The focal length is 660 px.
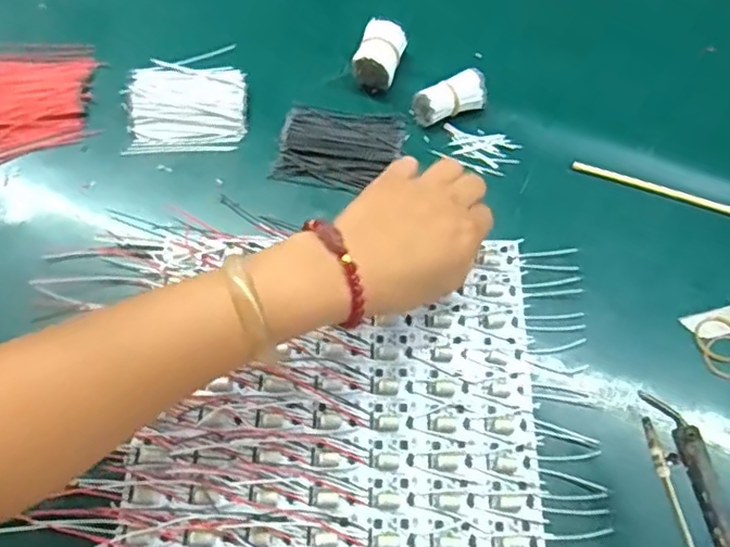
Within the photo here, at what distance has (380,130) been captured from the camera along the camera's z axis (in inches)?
19.41

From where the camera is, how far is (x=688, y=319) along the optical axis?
17.19 inches

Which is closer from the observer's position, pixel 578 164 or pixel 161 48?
pixel 578 164

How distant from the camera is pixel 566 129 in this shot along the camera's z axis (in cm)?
49.6

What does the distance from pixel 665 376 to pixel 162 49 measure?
44.6 centimetres

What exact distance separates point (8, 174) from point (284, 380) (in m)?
0.26

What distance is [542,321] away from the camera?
1.427ft

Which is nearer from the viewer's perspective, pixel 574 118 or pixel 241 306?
pixel 241 306

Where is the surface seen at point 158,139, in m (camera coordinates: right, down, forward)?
(-0.154, -0.100, 0.494)

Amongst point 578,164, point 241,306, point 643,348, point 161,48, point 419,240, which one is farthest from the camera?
point 161,48

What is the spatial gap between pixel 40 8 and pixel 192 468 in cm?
40.3

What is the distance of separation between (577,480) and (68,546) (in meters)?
0.30

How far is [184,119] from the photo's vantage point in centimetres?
49.6

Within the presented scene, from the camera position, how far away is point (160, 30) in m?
0.54

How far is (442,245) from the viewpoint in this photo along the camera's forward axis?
1.213 ft

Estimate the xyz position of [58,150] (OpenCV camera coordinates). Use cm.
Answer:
(-22.7, -9.1, 49.0)

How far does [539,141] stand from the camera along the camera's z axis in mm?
492

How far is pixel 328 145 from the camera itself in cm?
48.5

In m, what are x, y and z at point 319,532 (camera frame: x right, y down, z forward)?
(-0.026, 0.148, 0.378)

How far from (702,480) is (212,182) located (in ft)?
1.18

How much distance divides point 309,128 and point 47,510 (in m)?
0.30

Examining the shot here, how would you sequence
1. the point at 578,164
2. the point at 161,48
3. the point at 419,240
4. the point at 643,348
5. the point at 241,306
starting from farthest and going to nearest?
the point at 161,48, the point at 578,164, the point at 643,348, the point at 419,240, the point at 241,306

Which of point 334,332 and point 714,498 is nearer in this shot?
point 714,498
